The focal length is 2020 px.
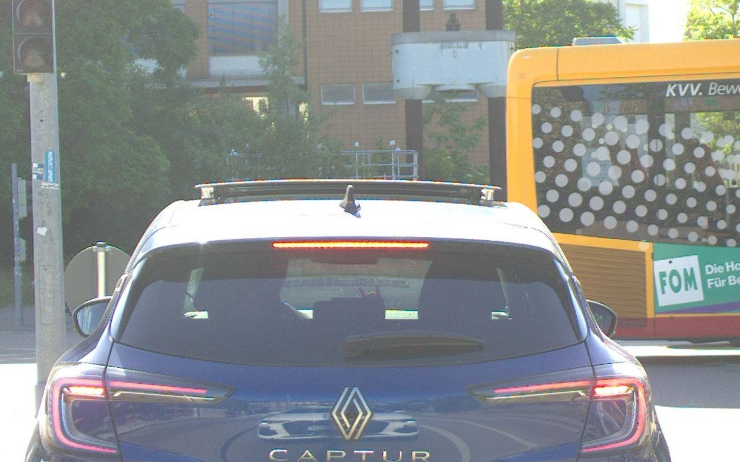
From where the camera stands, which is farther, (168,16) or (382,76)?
(382,76)

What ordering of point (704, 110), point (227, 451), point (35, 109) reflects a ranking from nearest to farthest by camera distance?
point (227, 451) → point (704, 110) → point (35, 109)

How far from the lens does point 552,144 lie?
2208 centimetres

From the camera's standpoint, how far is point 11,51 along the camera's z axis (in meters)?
53.2

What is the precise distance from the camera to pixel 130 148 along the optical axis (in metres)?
53.5

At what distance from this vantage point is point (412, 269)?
17.3 feet

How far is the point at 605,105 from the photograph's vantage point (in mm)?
21825

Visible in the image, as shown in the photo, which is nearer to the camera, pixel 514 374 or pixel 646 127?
pixel 514 374

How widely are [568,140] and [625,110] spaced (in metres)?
2.47

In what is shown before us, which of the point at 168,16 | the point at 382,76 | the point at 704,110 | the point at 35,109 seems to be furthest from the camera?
the point at 382,76

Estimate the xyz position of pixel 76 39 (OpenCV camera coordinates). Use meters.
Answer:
(-7.74, -5.01, 53.48)

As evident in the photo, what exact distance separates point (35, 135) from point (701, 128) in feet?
114

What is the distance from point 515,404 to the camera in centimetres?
488

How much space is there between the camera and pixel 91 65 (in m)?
53.1

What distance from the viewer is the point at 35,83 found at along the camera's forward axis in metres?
53.1

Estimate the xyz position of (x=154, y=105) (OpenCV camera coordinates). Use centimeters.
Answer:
(-673, -391, 6323)

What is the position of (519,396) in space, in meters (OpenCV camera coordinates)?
(0.36, 0.40, 4.93)

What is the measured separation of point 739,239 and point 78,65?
37.2 meters

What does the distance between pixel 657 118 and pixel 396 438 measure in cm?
1728

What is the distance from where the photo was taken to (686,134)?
1929cm

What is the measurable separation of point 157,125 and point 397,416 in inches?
2240

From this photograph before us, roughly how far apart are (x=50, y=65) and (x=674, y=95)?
36334mm

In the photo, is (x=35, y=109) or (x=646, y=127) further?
(x=35, y=109)
